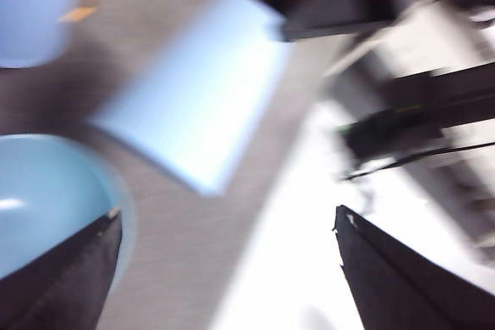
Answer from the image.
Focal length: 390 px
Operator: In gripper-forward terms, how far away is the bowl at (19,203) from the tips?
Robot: 13.4 cm
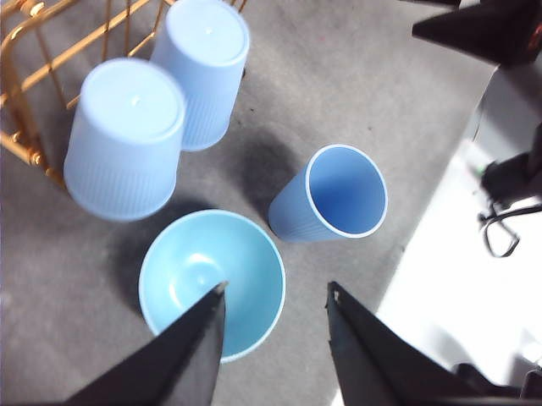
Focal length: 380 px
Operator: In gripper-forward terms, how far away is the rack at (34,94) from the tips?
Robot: 25.5 cm
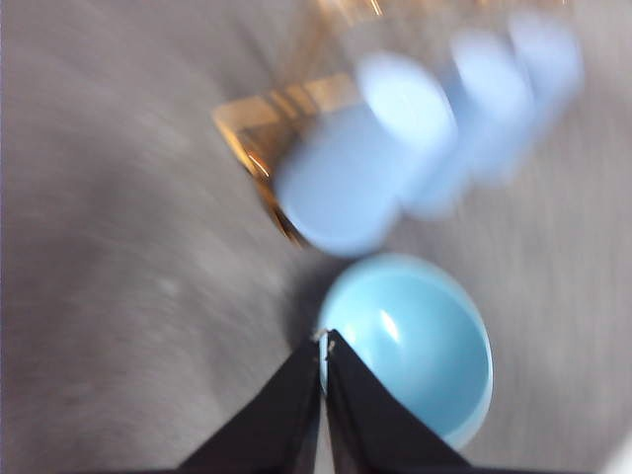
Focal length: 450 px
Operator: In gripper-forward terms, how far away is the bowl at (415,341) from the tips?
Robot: 18.3 cm
